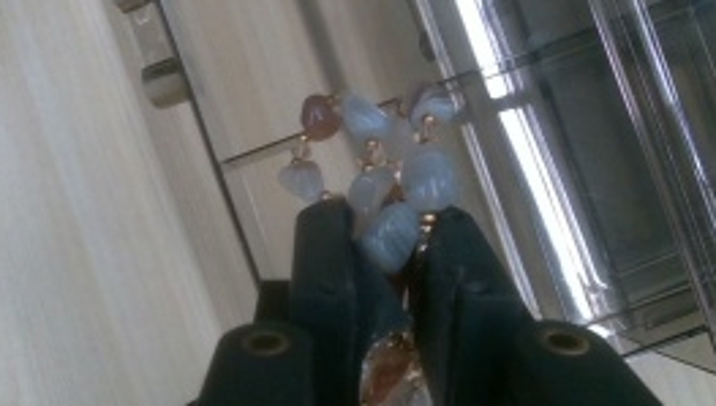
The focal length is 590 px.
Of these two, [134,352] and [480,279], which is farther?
[134,352]

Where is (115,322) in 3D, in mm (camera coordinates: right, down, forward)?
(-91, 45, 216)

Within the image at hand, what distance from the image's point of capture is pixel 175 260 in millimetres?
218

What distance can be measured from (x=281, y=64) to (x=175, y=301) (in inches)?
3.85

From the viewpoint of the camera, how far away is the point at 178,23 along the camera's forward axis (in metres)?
0.218

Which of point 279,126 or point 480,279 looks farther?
point 279,126

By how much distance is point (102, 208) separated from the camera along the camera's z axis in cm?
21.6

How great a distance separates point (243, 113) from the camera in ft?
0.725

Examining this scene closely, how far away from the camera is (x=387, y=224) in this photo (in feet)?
0.288

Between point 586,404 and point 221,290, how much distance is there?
0.176 m

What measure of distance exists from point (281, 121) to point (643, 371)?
0.172 meters

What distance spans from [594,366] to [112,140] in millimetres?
194

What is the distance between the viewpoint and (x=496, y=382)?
7.7 centimetres

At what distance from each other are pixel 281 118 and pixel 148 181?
0.055 metres

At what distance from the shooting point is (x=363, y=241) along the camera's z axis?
89mm

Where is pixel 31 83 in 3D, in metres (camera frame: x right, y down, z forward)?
(-0.122, -0.045, 0.213)

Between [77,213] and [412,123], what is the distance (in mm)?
169

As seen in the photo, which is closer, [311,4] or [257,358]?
[257,358]

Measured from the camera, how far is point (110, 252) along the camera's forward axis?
21.6 cm

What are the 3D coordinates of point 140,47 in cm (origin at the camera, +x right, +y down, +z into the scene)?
(-8.2, -5.8, 21.7)

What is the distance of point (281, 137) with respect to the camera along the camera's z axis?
22.2cm

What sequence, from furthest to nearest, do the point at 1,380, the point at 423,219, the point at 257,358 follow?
1. the point at 1,380
2. the point at 423,219
3. the point at 257,358

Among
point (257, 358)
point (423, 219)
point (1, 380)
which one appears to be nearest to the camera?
point (257, 358)
